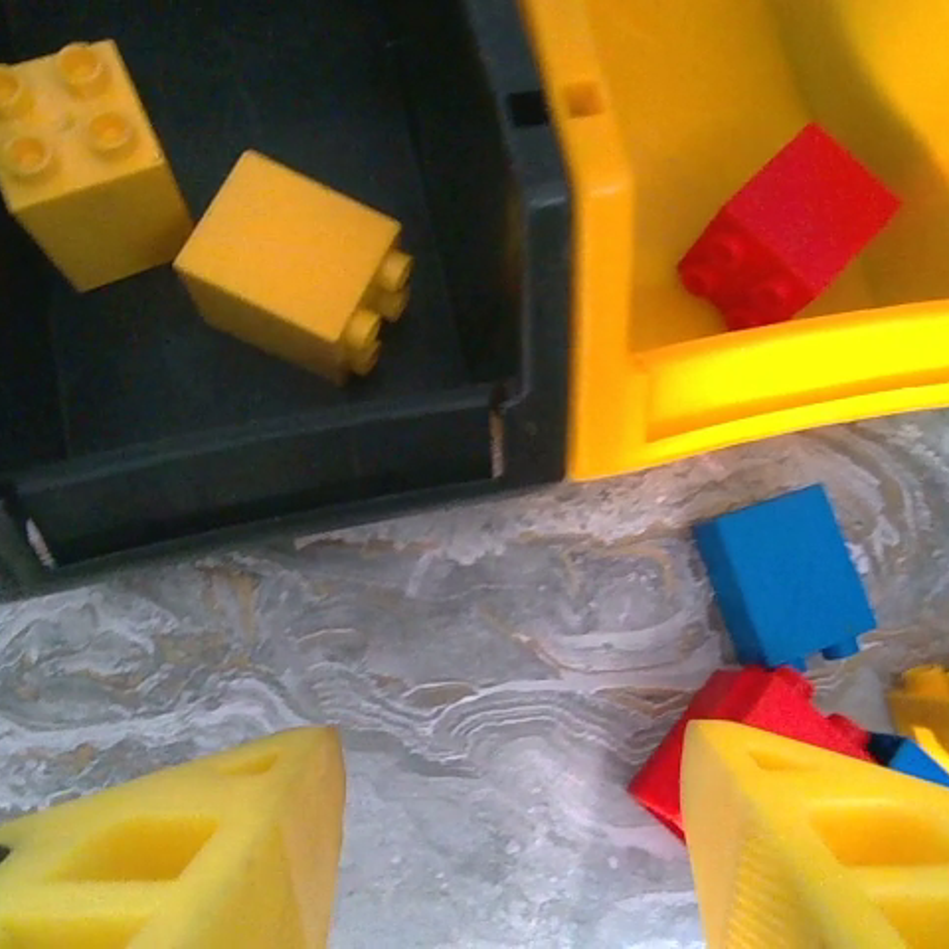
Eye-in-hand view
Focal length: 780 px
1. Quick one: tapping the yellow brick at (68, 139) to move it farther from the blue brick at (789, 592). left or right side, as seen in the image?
right
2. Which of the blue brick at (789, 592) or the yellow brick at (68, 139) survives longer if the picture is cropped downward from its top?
the blue brick
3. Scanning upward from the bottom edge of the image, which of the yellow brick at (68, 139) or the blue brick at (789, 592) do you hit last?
the yellow brick
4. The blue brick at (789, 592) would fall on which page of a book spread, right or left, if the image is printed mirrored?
left
